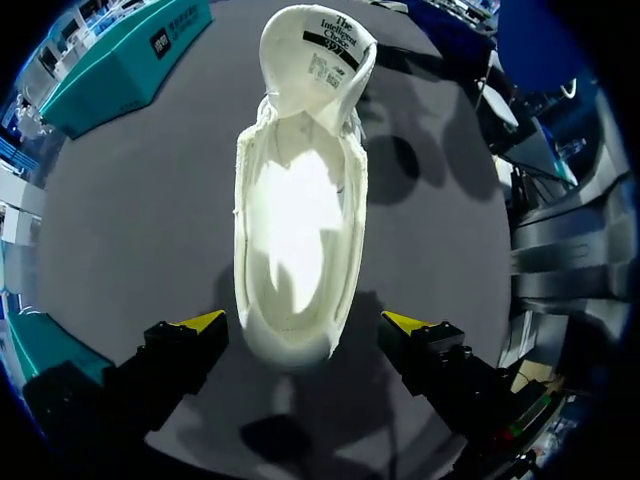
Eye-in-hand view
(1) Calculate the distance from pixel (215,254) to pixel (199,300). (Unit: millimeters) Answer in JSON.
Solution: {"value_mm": 52}
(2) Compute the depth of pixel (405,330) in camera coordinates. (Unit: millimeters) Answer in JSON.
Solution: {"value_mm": 77}
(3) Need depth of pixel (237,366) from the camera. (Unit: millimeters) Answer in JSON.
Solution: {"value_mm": 182}
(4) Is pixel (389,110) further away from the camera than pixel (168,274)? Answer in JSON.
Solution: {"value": true}
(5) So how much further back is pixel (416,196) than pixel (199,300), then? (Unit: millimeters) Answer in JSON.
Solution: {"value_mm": 39}
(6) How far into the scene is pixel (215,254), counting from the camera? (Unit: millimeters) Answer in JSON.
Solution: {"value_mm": 198}
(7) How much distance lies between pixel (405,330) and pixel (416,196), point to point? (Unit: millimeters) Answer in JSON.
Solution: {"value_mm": 194}
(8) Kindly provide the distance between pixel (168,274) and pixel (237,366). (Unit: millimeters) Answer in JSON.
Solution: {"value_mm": 123}
